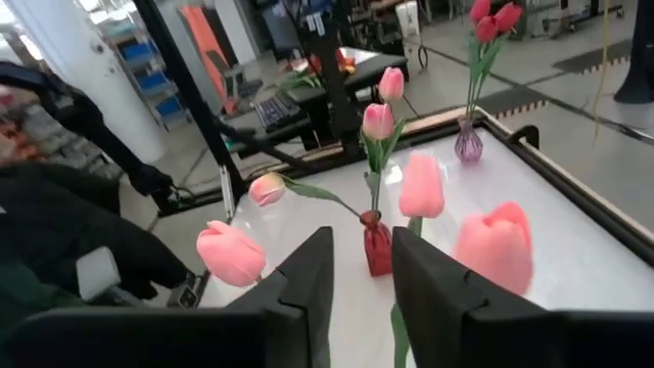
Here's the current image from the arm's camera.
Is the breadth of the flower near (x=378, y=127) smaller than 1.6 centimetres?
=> Nope.
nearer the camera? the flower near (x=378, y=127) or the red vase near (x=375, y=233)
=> flower
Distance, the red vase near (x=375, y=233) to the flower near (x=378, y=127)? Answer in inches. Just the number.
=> 9.2
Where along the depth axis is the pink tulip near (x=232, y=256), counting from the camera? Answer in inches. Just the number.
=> 8.1
